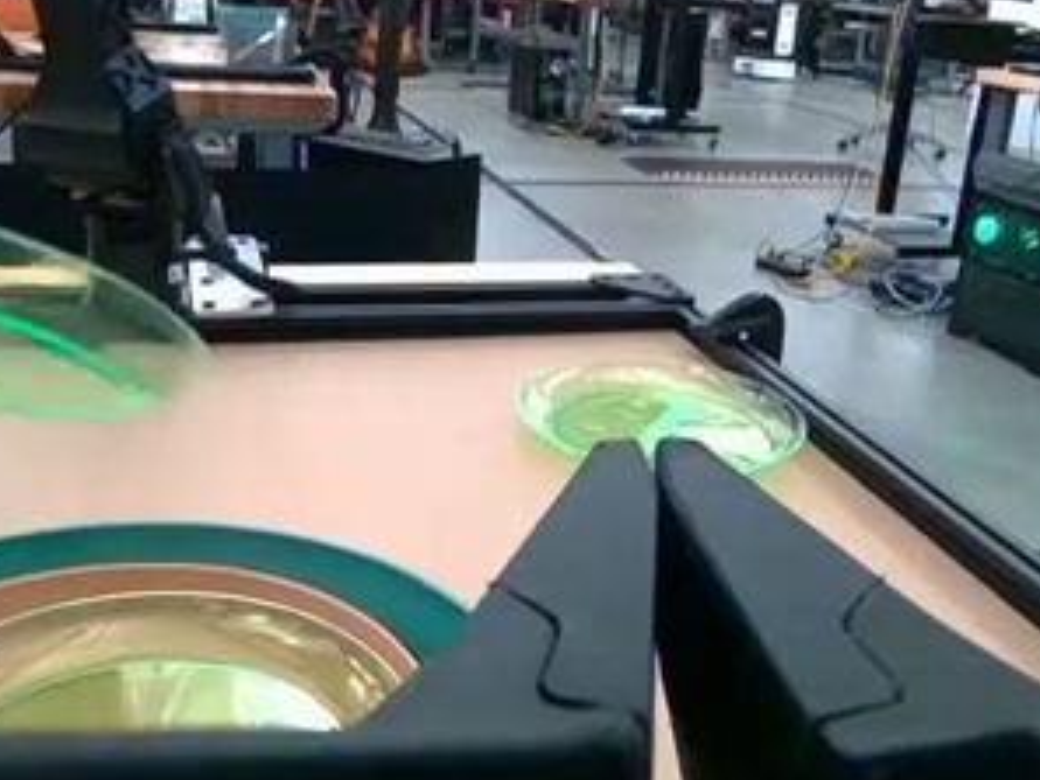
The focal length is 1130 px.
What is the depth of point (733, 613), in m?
0.07
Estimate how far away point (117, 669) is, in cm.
35.4
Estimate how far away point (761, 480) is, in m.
0.61
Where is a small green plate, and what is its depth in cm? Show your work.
Pixel: (649, 400)
Endpoints: (519, 405), (802, 423)
Apparent size = √((802 − 519)² + (423 − 405)²) = 284 px
Physical size ≈ 16.9 cm
Depth = focal length × physical size / apparent size = 1130 × 16.9 / 284 = 67.2 cm
